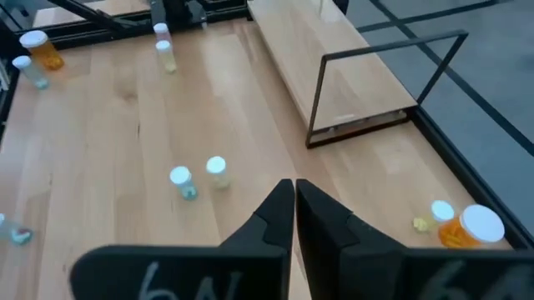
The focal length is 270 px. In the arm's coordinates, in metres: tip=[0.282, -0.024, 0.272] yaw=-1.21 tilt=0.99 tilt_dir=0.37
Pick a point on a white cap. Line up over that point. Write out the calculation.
White cap: at (481, 222)
Where the gripper would land: (280, 294)
Gap right in the picture: about 0.246 m
Gap up in the picture: about 0.069 m
Picture right, in the arm's axes = (cos(yaw), sin(yaw)) = (cos(-1.21), sin(-1.21)) = (0.353, -0.936)
Picture up, in the arm's axes = (-sin(yaw), cos(yaw)) = (0.936, 0.353)
Move = gap right * picture right + gap up * picture up = 0.246 * (0.353, -0.936) + 0.069 * (0.936, 0.353) = (0.151, -0.206) m
New position = tip + move = (0.282, -0.024) + (0.151, -0.206) = (0.433, -0.230) m
Length of the move = sqrt(0.151^2 + (-0.206)^2) = 0.255 m
Lined up already (within 0.02 m)? 0.255 >= 0.02, so no
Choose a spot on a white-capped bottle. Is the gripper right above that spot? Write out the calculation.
White-capped bottle: at (215, 165)
Where the gripper would land: (280, 294)
Gap right in the picture: about -0.087 m
Gap up in the picture: about 0.149 m
Picture right, in the arm's axes = (cos(yaw), sin(yaw)) = (cos(-1.21), sin(-1.21)) = (0.353, -0.936)
Picture up, in the arm's axes = (-sin(yaw), cos(yaw)) = (0.936, 0.353)
Move = gap right * picture right + gap up * picture up = -0.087 * (0.353, -0.936) + 0.149 * (0.936, 0.353) = (0.109, 0.134) m
New position = tip + move = (0.282, -0.024) + (0.109, 0.134) = (0.391, 0.110) m
Length of the move = sqrt(0.109^2 + 0.134^2) = 0.173 m
Lined up (within 0.02 m)? 0.173 >= 0.02, so no
